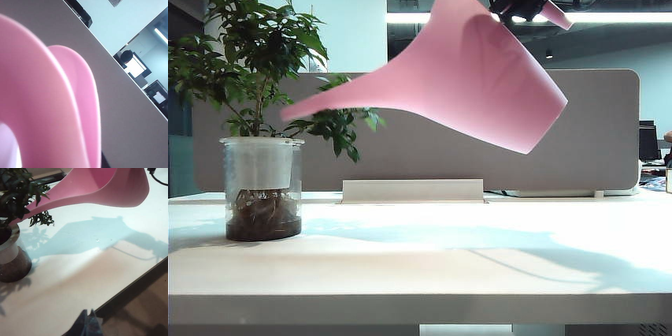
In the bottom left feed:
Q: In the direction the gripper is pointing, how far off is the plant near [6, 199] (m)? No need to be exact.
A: Approx. 0.16 metres
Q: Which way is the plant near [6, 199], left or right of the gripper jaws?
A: Left
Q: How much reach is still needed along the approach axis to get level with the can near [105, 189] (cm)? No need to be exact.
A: Approx. 28 centimetres
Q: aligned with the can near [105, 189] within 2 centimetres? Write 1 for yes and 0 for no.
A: 0
